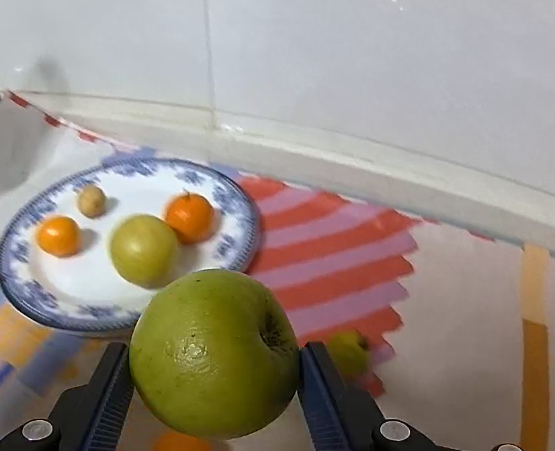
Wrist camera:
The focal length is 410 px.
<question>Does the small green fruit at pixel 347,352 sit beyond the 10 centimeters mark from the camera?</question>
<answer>Yes</answer>
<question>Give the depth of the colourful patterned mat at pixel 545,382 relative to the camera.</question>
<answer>Approx. 23.0 centimeters</answer>
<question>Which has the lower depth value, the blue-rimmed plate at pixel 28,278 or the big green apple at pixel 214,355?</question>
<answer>The big green apple</answer>
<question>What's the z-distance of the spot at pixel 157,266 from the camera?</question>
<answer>Approx. 26.5 centimeters</answer>
